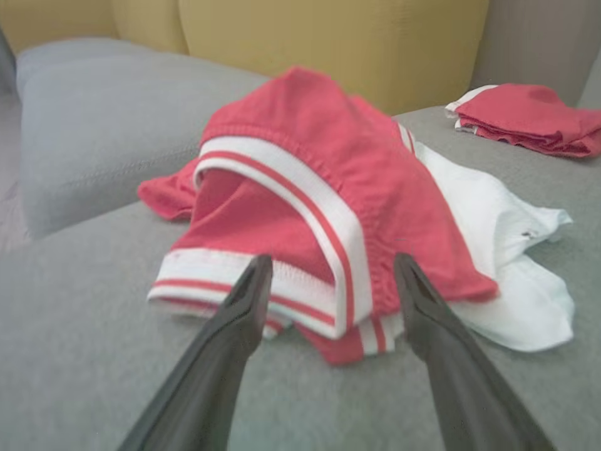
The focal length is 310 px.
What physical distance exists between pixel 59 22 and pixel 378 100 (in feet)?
8.05

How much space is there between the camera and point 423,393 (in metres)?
0.11

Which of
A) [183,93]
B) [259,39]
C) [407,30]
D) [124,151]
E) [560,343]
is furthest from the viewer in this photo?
[259,39]

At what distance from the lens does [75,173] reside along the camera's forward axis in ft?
1.38

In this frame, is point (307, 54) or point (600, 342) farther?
point (307, 54)

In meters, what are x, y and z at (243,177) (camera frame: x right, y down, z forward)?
(-0.024, -0.021, 0.136)

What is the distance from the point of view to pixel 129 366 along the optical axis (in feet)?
0.44

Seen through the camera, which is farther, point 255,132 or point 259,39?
point 259,39

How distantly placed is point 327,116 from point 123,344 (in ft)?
0.45

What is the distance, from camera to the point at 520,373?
4.56 inches

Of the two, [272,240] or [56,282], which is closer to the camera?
[272,240]

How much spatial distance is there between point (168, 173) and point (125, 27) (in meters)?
2.05

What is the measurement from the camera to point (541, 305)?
0.424 ft

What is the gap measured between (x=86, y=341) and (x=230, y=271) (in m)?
0.08

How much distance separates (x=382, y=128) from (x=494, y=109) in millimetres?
246

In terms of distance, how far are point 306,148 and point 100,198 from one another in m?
0.39

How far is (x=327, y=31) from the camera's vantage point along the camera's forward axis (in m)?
0.66

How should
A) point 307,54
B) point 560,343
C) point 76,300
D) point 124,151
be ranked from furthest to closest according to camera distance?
point 307,54 → point 124,151 → point 76,300 → point 560,343

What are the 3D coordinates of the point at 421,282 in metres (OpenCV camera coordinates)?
(0.035, 0.017, 0.085)

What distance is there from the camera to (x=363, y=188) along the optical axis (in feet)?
0.41

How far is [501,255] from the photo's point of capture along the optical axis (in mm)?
151

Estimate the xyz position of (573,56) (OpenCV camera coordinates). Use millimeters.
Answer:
(578, -363, 585)

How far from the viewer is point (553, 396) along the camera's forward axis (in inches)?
4.24
